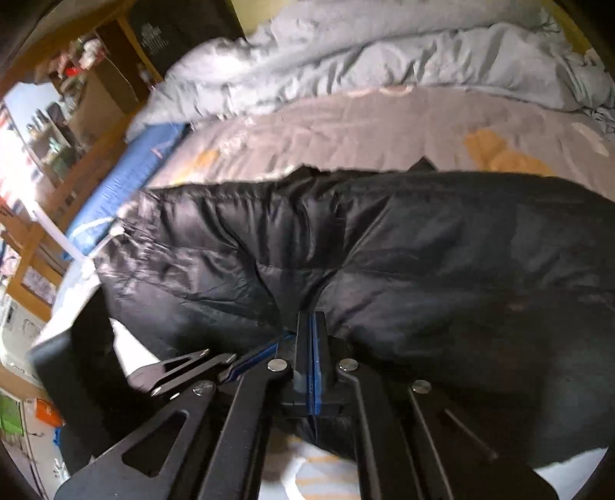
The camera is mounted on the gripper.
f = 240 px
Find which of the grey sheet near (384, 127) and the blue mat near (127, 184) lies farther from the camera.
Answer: the blue mat
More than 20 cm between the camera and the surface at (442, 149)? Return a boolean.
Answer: true
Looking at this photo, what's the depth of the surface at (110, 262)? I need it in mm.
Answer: ~215 mm
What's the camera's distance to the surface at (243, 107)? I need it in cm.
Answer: ~55.8 cm
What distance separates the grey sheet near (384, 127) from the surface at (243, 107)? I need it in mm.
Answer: ~450 mm
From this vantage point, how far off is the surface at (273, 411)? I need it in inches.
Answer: ~2.5 in
